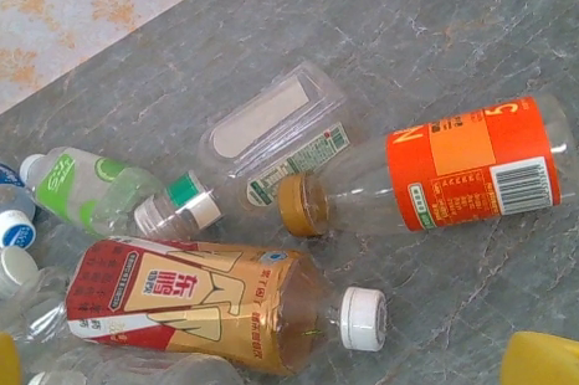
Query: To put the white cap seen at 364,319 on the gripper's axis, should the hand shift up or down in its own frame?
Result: down
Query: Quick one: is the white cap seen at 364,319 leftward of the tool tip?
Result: nope
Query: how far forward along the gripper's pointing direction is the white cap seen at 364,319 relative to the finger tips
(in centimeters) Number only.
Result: 11.0
